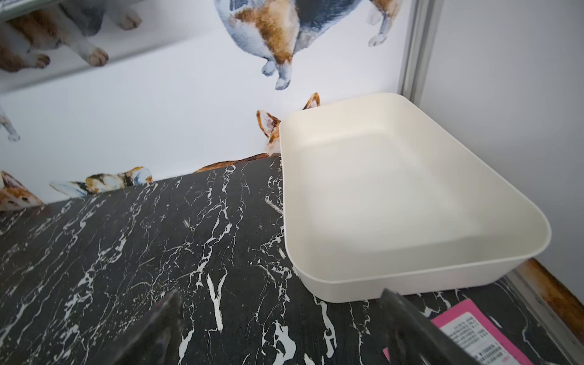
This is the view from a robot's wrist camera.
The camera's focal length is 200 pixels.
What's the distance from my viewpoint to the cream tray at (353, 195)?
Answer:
Roughly 346 mm
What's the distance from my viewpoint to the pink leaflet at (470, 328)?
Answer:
Roughly 198 mm
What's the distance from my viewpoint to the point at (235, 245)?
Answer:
Roughly 332 mm
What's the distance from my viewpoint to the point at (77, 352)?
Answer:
Roughly 269 mm
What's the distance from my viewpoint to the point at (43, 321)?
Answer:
Roughly 314 mm
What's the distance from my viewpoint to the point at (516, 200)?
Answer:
Roughly 207 mm
